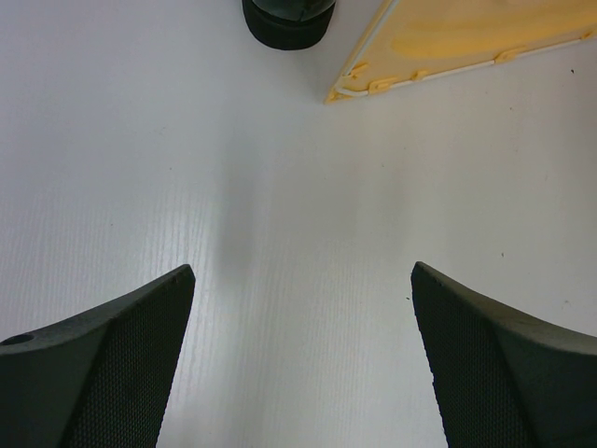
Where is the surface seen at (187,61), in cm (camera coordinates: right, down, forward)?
(-9.3, -13.3, 29.3)

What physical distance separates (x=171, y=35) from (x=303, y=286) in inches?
9.06

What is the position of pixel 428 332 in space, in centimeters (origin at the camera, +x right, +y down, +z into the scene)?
(4.4, 3.7, 12.7)

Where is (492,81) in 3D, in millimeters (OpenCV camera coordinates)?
(177, -135, 339)

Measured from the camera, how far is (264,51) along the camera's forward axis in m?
0.304

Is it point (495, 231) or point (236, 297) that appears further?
point (495, 231)

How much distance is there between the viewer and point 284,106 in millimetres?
306

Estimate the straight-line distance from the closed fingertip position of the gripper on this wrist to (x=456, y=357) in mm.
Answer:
67

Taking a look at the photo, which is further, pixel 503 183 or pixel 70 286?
pixel 503 183

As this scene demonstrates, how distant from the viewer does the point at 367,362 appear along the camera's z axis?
1.030ft

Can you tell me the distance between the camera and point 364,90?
30.0cm

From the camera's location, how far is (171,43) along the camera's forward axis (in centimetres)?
29.1

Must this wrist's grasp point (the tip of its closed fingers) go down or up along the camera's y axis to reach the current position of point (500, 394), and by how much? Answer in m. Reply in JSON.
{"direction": "down", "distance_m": 0.019}

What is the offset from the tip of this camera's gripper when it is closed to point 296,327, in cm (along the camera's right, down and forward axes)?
(-0.5, 6.6, 15.5)

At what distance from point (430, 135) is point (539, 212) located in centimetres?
13.1

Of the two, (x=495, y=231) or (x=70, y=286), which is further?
(x=495, y=231)

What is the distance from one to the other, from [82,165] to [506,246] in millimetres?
370

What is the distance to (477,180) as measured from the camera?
13.18 inches

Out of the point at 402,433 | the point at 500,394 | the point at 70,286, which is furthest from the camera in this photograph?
the point at 402,433

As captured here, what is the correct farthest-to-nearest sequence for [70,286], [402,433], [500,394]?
1. [402,433]
2. [70,286]
3. [500,394]

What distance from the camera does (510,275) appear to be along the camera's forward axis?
1.112 ft

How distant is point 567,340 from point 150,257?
0.899 ft

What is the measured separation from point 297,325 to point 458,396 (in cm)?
21.0

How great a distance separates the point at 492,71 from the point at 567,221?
161 millimetres

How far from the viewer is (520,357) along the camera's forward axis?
7.2 cm

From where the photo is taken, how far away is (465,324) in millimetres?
97

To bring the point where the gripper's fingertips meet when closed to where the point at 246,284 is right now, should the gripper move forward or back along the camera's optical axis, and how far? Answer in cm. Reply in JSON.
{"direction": "forward", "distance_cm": 14.9}
